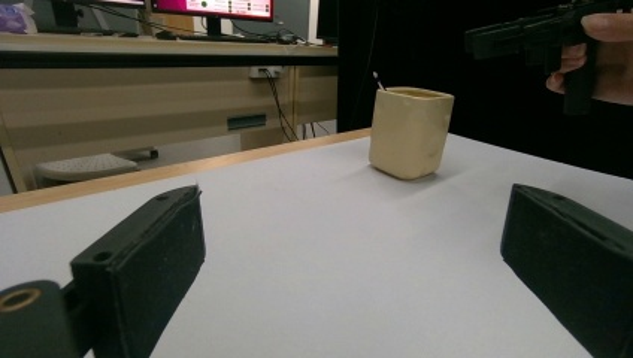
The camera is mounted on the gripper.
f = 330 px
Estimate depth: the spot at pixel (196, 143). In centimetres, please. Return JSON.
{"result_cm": 228.2}

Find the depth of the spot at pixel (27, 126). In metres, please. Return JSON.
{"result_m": 1.078}

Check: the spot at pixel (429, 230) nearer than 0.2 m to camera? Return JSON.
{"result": false}

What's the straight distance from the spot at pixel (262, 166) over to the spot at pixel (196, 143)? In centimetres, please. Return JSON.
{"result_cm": 200.0}

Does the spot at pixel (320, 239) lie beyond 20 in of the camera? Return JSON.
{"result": false}

